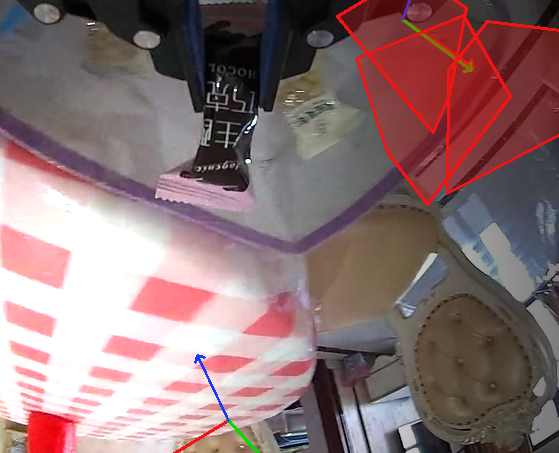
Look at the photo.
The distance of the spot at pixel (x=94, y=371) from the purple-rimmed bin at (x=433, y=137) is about 46.0cm.
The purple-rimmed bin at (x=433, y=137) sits 21.5cm from the camera.
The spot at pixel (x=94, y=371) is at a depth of 35.6cm.
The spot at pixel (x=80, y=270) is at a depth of 20.5cm.
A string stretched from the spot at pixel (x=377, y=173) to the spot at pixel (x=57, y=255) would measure 24.1cm.
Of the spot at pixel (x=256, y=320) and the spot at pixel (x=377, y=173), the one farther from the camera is the spot at pixel (x=256, y=320).
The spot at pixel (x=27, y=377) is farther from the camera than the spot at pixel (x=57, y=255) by 19.0cm.
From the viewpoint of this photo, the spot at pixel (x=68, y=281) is 21.2cm away.
